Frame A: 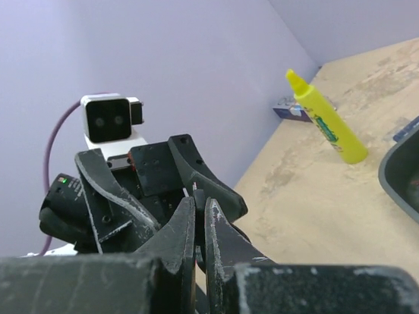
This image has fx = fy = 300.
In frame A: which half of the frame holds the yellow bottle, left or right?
right
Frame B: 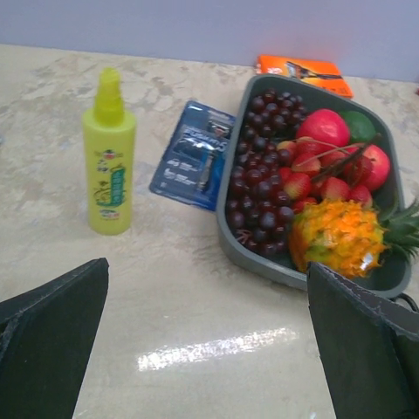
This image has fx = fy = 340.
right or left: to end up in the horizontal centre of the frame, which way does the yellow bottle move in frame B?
right
